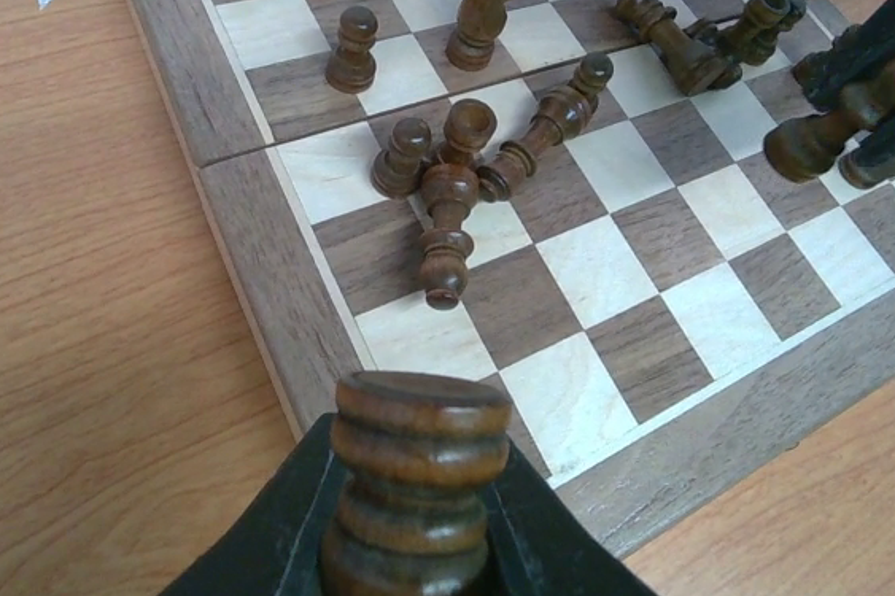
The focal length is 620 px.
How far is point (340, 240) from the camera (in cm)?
17.9
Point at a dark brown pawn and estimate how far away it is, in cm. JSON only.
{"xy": [352, 64], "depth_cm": 19.5}
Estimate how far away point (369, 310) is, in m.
0.172
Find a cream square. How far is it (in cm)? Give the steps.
Position in the image: (595, 267)
Opposite edges: (573, 228), (621, 311)
Size in pixels = √((621 − 573)² + (311 − 228)²) = 96 px
True size ≈ 2.9 cm
Distance = focal length × true size / size in pixels = 620 × 2.9 / 96 = 18.7 cm
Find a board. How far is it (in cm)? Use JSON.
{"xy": [655, 275], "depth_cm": 19.6}
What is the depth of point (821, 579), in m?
0.189
